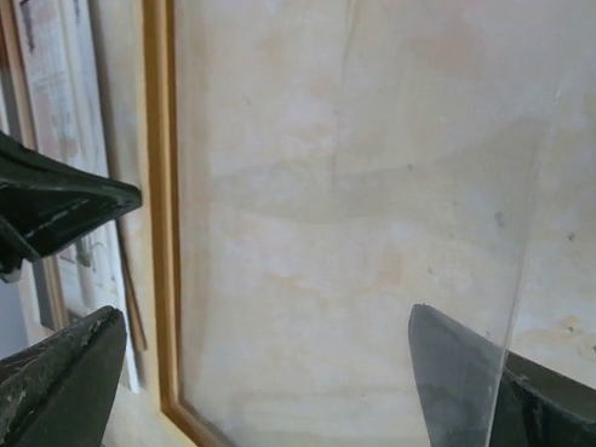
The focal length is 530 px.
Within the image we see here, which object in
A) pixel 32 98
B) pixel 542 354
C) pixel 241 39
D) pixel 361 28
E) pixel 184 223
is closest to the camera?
pixel 542 354

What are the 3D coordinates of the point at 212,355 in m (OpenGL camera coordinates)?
(-0.062, -0.096, -0.375)

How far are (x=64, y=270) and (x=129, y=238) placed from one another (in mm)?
175

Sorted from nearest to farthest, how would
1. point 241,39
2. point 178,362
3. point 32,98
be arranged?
point 241,39 → point 178,362 → point 32,98

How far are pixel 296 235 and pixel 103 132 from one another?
0.229m

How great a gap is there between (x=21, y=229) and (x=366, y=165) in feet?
0.769

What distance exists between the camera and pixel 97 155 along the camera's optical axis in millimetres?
448

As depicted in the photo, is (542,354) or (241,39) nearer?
(542,354)

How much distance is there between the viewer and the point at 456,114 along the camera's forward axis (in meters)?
0.207

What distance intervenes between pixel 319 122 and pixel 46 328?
0.560 metres

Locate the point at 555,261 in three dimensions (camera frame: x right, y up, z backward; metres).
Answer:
(0.091, -0.013, -0.188)

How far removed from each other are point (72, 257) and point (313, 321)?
0.356 m

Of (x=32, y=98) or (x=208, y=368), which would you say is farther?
(x=32, y=98)

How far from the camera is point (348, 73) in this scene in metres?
0.241

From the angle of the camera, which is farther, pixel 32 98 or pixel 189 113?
pixel 32 98

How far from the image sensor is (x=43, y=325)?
0.676m

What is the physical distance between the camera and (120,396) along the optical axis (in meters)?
0.517

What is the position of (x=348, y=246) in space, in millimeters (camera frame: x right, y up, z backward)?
(25, -11, -260)

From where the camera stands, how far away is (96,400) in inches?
4.74

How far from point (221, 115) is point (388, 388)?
183 mm

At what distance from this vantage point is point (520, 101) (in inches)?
7.40

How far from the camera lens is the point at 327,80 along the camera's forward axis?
0.826 feet

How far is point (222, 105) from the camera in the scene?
0.314 metres
